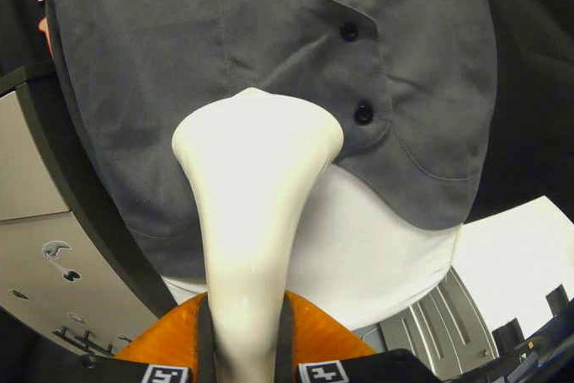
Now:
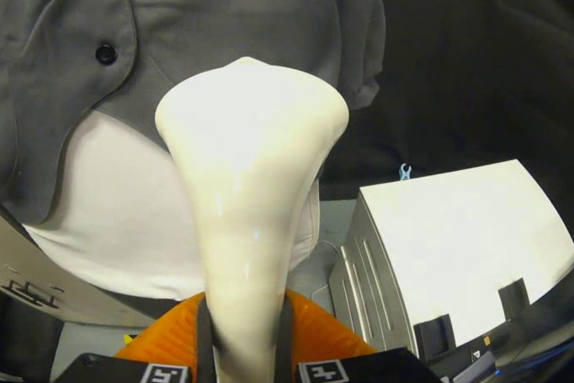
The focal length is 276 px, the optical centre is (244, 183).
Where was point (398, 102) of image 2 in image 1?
hidden
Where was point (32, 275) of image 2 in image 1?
[101, 326]
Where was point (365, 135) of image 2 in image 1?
hidden
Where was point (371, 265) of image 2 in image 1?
[443, 297]
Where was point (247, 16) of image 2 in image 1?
[452, 96]
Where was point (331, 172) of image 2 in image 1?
hidden
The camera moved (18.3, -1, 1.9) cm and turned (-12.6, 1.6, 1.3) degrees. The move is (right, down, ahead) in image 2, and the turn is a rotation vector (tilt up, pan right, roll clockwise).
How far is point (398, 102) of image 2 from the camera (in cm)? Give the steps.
Match in image 1: hidden, so can't triangulate
Depth: about 93.0 cm
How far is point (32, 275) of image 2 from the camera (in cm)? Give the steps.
Match in image 1: (101, 326)
Lens distortion: too large to triangulate
Depth: about 45.9 cm
